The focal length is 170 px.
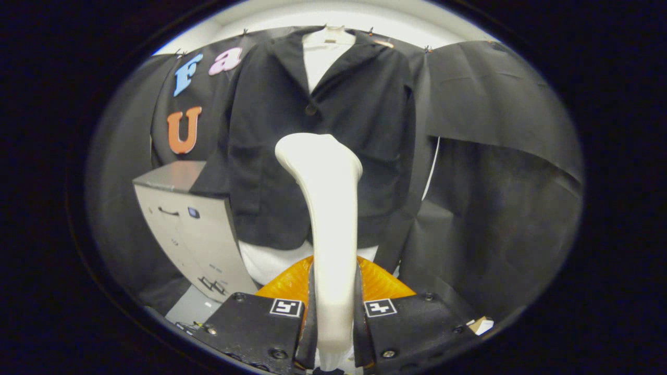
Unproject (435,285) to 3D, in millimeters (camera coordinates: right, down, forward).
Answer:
(555, 631, 675)

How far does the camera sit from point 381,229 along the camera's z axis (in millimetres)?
365

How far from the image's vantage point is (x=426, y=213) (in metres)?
0.852

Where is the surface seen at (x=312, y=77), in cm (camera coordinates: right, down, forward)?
(-5.2, -26.5, 26.9)

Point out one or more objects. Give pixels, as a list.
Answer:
- white shirt [320, 60]

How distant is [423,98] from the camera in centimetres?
70.2

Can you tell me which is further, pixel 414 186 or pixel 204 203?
pixel 414 186

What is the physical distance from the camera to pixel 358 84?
0.276 metres

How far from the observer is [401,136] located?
32.6 centimetres

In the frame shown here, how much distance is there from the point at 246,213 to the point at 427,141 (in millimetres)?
891

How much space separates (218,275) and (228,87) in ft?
2.425

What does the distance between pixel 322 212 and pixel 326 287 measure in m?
0.061

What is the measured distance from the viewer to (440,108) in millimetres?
611

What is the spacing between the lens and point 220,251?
1.259ft

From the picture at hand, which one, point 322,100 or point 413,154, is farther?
point 413,154

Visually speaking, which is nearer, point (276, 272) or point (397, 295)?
point (397, 295)

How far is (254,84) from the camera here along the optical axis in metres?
0.241

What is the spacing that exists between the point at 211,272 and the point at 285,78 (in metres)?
0.776
